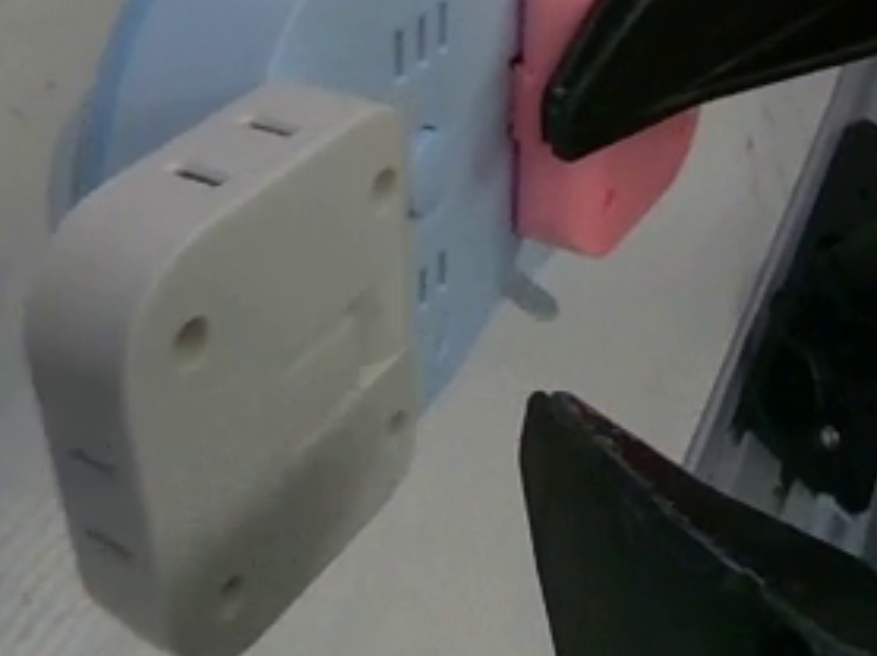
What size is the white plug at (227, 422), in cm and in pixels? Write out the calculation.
Actual size ~ 6.6 cm
Edge pixels: (208, 122), (242, 647)
Apparent size = sqrt((242 - 208)**2 + (647 - 122)**2) = 526 px
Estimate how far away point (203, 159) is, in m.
0.138
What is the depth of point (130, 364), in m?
0.123
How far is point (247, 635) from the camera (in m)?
0.155
